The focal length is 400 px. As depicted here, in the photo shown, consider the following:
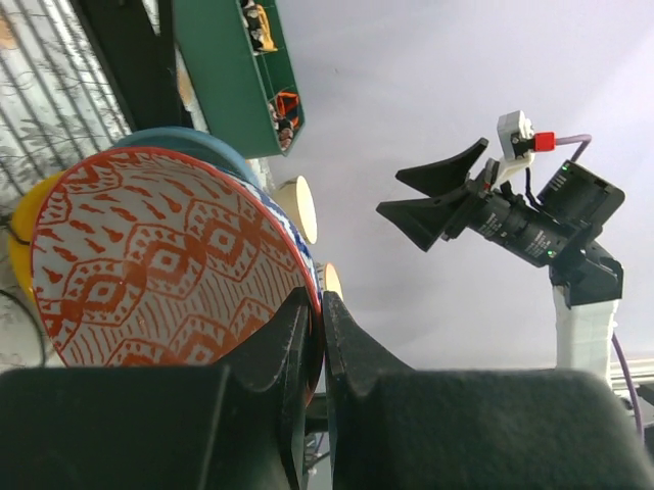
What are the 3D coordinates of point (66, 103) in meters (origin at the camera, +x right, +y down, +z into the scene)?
(-0.172, -0.099, 0.271)

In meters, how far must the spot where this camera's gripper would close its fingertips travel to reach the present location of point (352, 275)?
0.71

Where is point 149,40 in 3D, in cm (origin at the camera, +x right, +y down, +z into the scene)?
(-11.3, -14.0, 26.5)

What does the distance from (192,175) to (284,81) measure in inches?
22.72

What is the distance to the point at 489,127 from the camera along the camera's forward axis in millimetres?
698

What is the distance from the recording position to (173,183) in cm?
14.4

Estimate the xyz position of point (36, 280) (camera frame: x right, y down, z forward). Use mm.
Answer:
(-104, 12, 146)

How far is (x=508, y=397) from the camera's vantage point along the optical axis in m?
0.03

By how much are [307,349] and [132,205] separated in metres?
0.09

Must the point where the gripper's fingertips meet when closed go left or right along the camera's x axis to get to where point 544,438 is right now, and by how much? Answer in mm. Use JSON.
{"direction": "right", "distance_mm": 19}

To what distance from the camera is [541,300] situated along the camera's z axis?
84.3cm

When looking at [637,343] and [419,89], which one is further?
[637,343]

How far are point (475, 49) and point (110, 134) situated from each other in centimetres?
58.7

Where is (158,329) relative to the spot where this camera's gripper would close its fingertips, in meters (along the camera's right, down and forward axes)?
(-0.069, 0.017, 0.025)

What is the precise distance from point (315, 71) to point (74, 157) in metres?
0.51

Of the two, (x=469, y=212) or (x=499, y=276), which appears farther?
(x=499, y=276)

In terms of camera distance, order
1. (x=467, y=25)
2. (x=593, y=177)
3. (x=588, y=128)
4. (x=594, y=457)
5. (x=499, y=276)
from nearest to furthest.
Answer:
(x=594, y=457), (x=593, y=177), (x=467, y=25), (x=588, y=128), (x=499, y=276)

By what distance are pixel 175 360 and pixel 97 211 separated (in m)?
0.07

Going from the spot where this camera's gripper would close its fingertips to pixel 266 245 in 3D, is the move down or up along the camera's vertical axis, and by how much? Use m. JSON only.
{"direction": "up", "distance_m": 0.019}

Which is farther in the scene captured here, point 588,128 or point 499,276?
point 499,276

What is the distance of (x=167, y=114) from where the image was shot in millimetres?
289

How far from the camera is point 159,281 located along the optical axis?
172 millimetres

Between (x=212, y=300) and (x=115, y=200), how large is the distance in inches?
2.25

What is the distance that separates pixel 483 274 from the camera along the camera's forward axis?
0.83 m

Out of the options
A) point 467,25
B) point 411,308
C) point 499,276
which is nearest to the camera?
point 467,25

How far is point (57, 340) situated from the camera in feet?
0.51

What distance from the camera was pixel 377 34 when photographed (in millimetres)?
652
